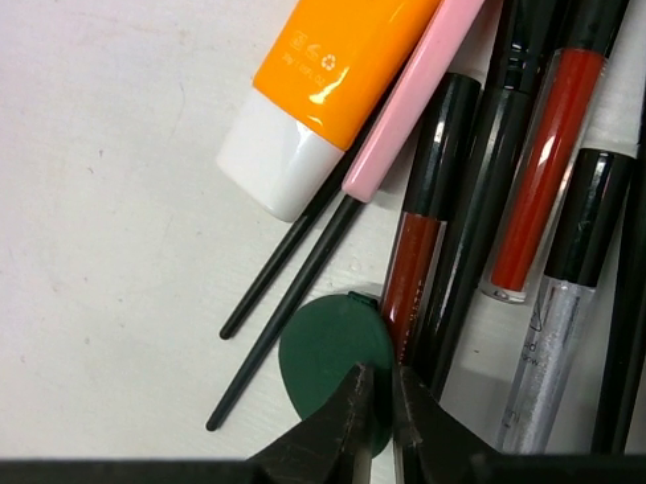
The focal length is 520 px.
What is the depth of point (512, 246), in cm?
14.0
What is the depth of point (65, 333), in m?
0.210
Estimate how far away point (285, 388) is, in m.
0.180
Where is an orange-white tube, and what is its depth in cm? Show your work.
Location: (347, 40)
Endpoints: (271, 48), (371, 108)
Size in pixels = sqrt((371 - 271)**2 + (108 - 48)**2) = 117 px
Physical size ~ 3.3 cm
Distance from the camera = focal length * physical size / size in pixels = 520 * 3.3 / 117 = 14.7 cm
